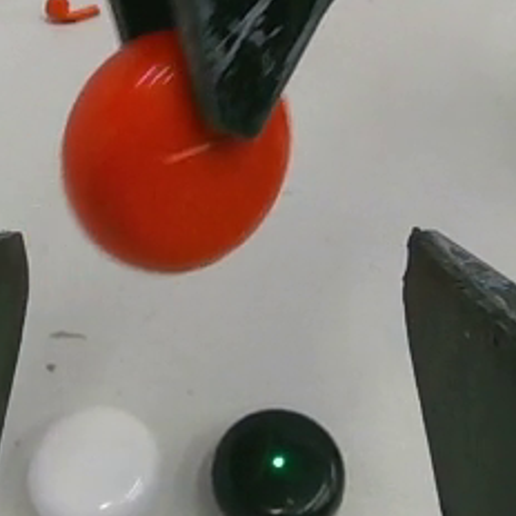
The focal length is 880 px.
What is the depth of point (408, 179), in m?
0.44
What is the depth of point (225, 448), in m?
0.32
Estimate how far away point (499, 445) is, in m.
0.10
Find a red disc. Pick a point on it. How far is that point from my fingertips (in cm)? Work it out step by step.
Where the fingertips would meet: pixel (210, 252), depth ≈ 14.9 cm
Red disc: pixel (167, 192), depth ≈ 16.1 cm
Ahead = object depth − fingertip depth = 16.1 − 14.9 = 1.2 cm
Right of the fingertips ≈ -0.8 cm
Down from the fingertips ≈ -1.0 cm
Straight-line distance = √(ahead² + right² + down²) = √(1.2² + (-0.8)² + (-1.0)²) = 1.8 cm
